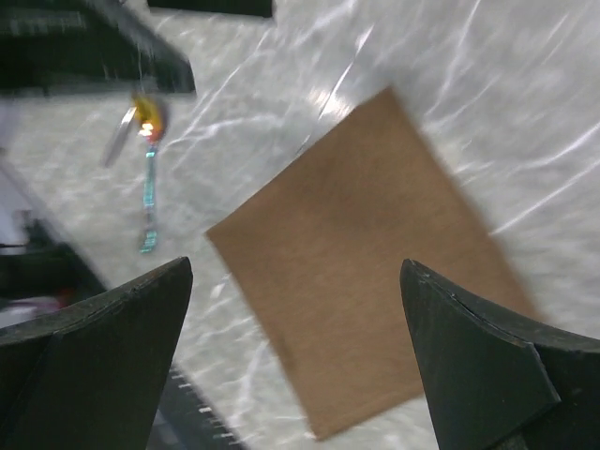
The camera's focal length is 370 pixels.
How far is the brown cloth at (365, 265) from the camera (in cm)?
35.9
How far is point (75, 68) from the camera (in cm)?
13.1
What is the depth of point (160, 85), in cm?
13.1
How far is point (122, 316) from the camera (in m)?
0.096
